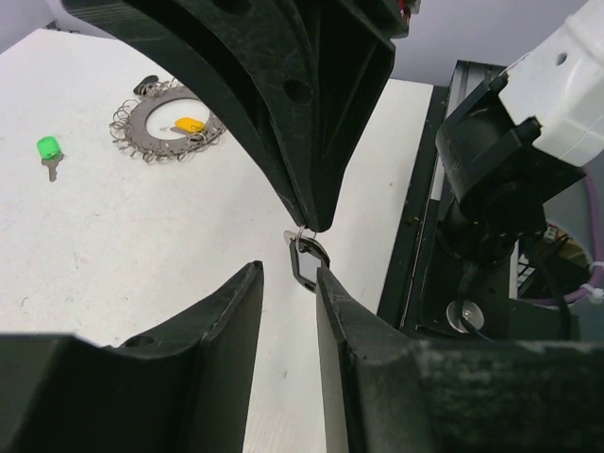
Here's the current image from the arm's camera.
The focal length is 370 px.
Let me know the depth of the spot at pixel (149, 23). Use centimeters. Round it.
8
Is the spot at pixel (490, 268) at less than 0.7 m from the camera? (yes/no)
Yes.
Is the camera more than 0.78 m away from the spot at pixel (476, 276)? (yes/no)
No.
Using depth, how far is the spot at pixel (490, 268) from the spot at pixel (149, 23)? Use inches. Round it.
13
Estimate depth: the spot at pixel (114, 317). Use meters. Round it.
0.33
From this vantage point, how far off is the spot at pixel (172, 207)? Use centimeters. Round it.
40
